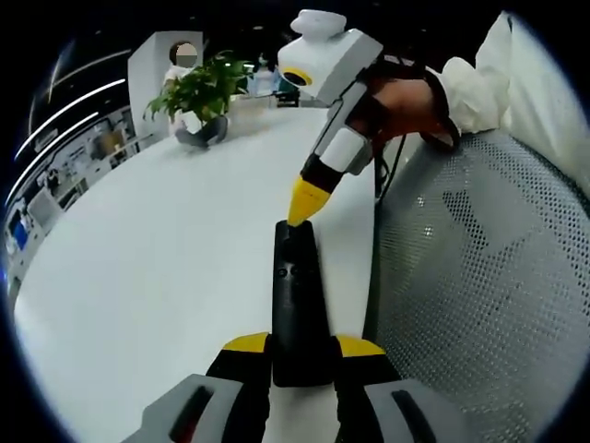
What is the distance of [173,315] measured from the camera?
5.15 inches

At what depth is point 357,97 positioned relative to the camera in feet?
0.321

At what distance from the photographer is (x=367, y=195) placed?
0.262 metres

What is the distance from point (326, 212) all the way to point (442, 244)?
0.137m

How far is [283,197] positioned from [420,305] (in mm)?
208

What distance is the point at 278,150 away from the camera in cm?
40.2

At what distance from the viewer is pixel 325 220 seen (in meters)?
0.221

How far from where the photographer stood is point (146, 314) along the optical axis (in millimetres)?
126

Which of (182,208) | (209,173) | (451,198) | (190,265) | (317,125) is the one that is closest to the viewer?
(451,198)

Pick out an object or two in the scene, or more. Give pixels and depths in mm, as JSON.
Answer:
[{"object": "potted plant", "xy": [204, 92], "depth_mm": 412}, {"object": "black remote", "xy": [297, 309], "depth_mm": 118}, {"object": "white table", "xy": [167, 277], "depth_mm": 159}]

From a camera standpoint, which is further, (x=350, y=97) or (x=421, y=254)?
(x=421, y=254)

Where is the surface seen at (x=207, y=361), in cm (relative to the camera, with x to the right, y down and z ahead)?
(-7.0, 9.0, 10.7)

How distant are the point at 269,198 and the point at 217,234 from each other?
0.288 ft

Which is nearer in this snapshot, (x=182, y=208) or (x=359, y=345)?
(x=359, y=345)

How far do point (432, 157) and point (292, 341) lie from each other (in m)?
0.209

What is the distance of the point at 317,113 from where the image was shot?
0.913 meters

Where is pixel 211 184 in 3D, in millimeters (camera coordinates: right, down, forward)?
(-159, -89, 297)

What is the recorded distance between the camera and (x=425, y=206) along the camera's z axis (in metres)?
0.158
